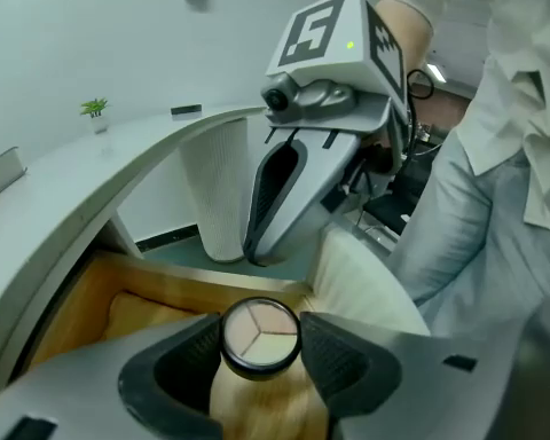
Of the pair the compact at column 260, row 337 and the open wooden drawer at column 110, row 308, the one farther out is the open wooden drawer.
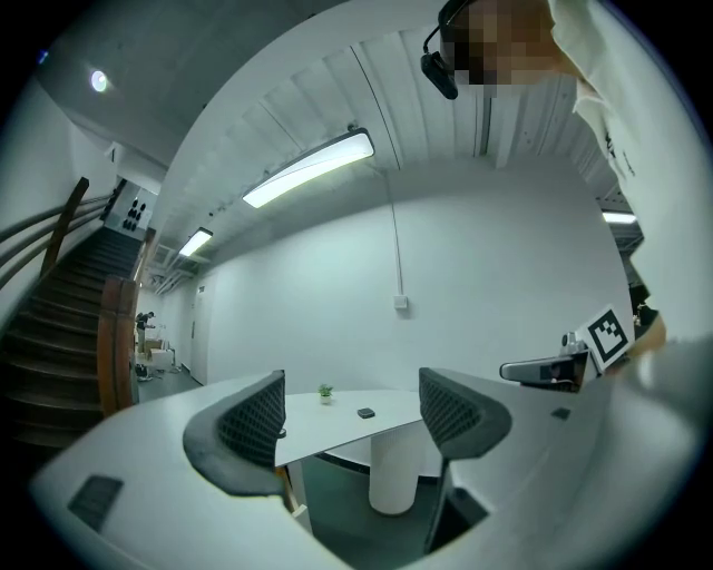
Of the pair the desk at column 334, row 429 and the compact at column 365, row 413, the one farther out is the compact.
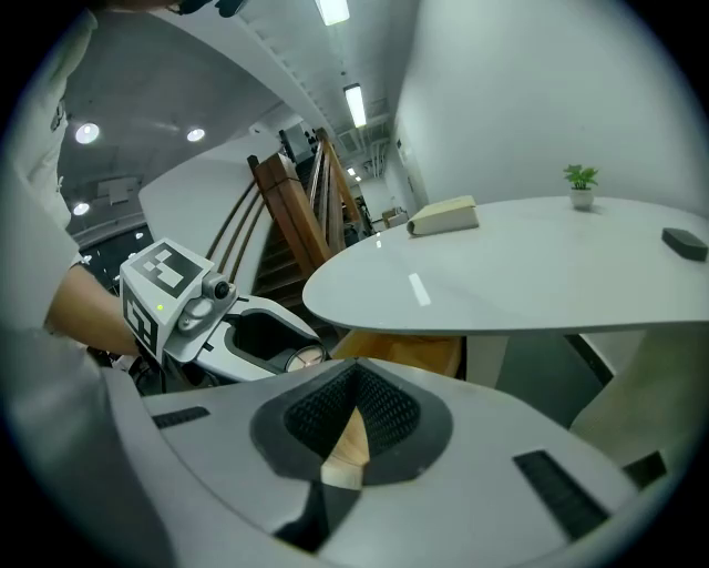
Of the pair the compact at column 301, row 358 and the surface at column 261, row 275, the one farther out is the surface at column 261, row 275.
